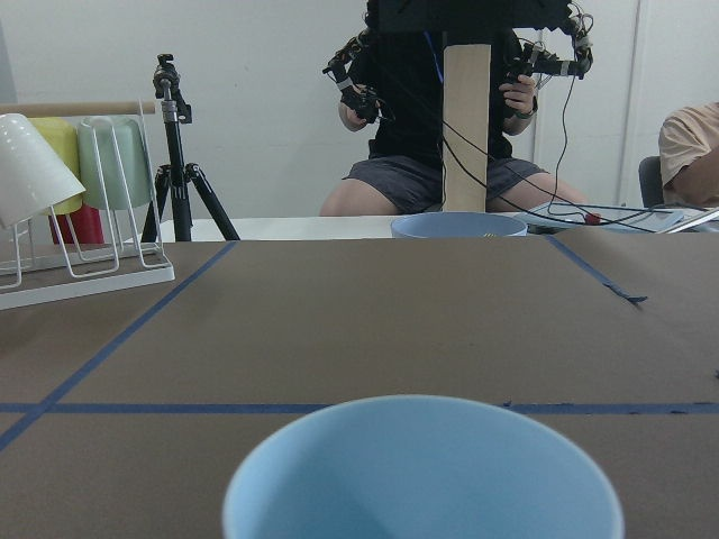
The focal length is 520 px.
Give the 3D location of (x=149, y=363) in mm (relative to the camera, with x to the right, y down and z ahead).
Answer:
(-143, 62, 355)

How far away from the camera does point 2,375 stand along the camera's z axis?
34.3 cm

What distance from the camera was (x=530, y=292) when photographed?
0.464 meters

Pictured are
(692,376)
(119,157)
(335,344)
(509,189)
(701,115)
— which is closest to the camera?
(692,376)

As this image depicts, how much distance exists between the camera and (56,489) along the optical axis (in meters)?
0.235

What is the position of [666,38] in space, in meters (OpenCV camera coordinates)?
(1.369, -1.046, 2.321)

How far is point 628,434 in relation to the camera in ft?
0.857

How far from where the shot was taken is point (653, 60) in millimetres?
2351

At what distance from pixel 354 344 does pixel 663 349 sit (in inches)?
8.18

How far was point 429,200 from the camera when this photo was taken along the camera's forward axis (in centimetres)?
153.4

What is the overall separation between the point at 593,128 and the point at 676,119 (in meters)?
0.804

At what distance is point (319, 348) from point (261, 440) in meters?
0.108

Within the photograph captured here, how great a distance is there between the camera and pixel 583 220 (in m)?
1.069

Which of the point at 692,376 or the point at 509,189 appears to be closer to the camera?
the point at 692,376

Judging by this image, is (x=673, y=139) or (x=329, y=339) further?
(x=673, y=139)

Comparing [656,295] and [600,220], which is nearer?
[656,295]

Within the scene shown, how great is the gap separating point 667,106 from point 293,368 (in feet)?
8.747

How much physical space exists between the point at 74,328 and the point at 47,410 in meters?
0.132

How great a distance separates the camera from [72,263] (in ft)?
1.904

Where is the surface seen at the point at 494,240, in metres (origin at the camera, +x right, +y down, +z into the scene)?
(0.166, -0.039, 0.643)

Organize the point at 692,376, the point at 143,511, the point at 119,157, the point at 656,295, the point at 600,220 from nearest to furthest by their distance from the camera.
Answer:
the point at 143,511 → the point at 692,376 → the point at 656,295 → the point at 119,157 → the point at 600,220

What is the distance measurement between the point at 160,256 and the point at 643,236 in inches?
22.88

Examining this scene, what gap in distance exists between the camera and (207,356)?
0.361 metres
